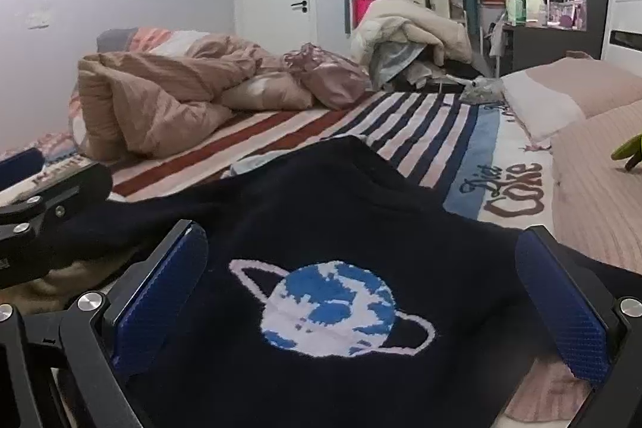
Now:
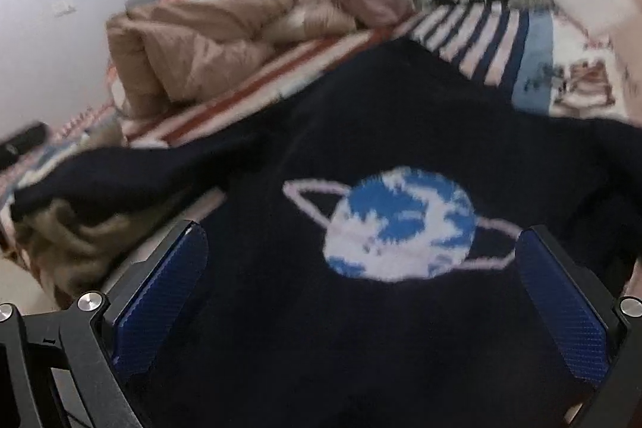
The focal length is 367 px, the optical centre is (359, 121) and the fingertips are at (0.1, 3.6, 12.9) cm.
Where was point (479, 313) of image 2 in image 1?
[390, 390]
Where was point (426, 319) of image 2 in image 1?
[345, 391]
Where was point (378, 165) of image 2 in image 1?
[315, 255]
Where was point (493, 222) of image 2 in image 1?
[410, 316]
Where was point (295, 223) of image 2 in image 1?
[238, 295]
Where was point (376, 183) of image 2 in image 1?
[312, 270]
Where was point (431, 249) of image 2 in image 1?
[354, 333]
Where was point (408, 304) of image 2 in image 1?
[330, 376]
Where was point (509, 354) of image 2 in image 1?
[413, 425]
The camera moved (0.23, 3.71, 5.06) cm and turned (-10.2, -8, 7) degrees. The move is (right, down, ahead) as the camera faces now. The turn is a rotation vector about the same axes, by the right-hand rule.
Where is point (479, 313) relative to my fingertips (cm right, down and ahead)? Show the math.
In image 1: (390, 390)
Lens distortion: too large to triangulate
Depth by eye ≈ 22.0 cm
Right of the camera ≈ 8.3 cm
Down from the camera ≈ 13.3 cm
Offset = (right, down, depth) - fingertips = (8.3, 13.3, 22.0) - (0.1, 3.6, 12.9) = (8.2, 9.7, 9.1) cm
Between the fingers? no
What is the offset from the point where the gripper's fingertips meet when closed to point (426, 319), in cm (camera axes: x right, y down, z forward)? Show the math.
In image 1: (345, 391)
Lens distortion: too large to triangulate
Depth by eye ≈ 23.2 cm
Right of the camera ≈ 4.7 cm
Down from the camera ≈ 14.2 cm
Offset = (right, down, depth) - fingertips = (4.7, 14.2, 23.2) - (0.1, 3.6, 12.9) = (4.6, 10.6, 10.3) cm
Between the fingers? no
